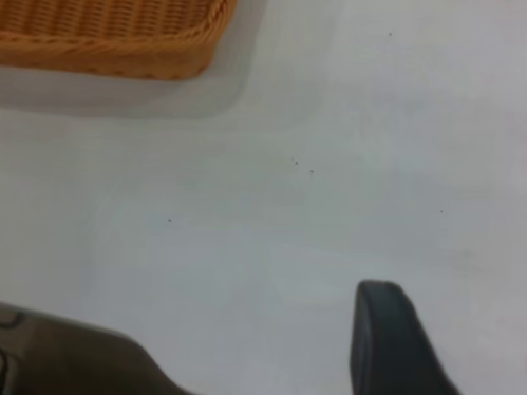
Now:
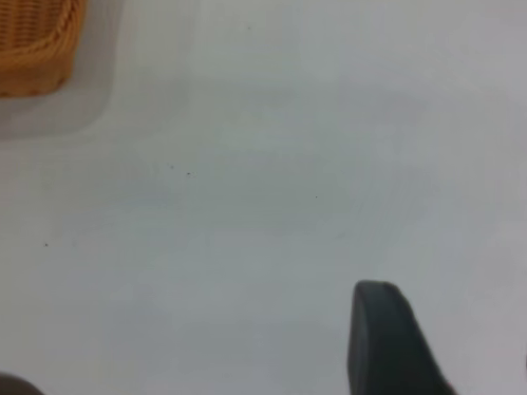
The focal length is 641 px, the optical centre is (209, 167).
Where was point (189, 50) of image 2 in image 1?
[328, 51]
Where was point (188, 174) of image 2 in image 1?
[312, 172]
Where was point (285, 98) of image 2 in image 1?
[421, 109]
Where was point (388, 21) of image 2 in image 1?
out of view
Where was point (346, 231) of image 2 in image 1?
[470, 251]
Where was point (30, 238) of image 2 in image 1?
[156, 212]
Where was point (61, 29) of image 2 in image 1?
[212, 19]
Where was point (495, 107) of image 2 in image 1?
out of view
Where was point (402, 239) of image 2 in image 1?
out of view
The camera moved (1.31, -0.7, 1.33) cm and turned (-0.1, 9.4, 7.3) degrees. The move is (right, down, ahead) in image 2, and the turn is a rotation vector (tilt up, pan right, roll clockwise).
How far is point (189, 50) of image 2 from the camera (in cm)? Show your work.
In image 1: (328, 51)
Lens distortion: small
Without the rotation = (328, 51) rotated by (0.1, -9.4, -7.3) degrees = (206, 44)
Disparity in x = 206 - 189 = 17 px
Pixels from centre = 206 - 209 = -3 px
Depth = (focal length × move right - pixels from centre × move ahead) / disparity = (641 × 1.31 - (-3) × 1.33) / 17 = (839.71 - (-3.99)) / 17 = 843.7 / 17 = 49.6 cm
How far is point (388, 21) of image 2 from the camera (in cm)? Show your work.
In image 1: out of view, so can't triangulate
Depth ≈ 50.8 cm
